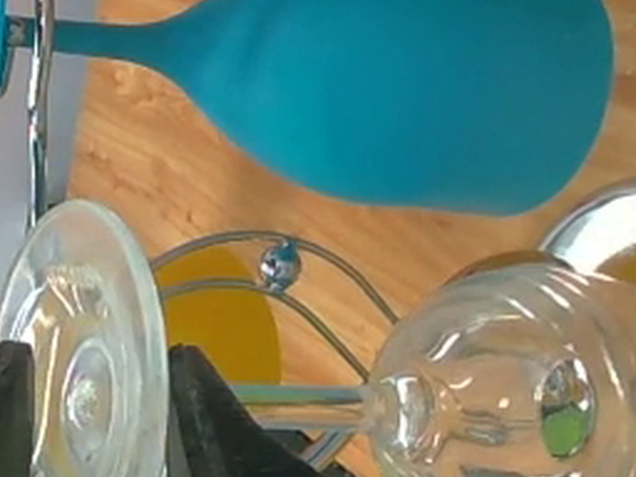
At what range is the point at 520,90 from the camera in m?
0.266

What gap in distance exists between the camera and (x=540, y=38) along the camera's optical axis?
0.872 ft

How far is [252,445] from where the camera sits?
0.100 m

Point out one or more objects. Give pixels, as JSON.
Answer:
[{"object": "clear transparent wine glass", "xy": [567, 408]}]

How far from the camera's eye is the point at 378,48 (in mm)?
249

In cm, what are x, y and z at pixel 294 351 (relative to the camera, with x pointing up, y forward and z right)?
(-7.6, 66.1, -1.8)

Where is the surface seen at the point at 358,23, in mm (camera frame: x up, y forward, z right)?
(54, 248, 9)

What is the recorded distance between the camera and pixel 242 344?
1.300ft

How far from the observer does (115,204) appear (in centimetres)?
85.1

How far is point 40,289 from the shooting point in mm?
160

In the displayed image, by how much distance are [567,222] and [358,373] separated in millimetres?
188

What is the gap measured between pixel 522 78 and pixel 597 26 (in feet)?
0.091

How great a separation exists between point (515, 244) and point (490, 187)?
24.7cm

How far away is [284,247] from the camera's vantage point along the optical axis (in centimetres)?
30.5
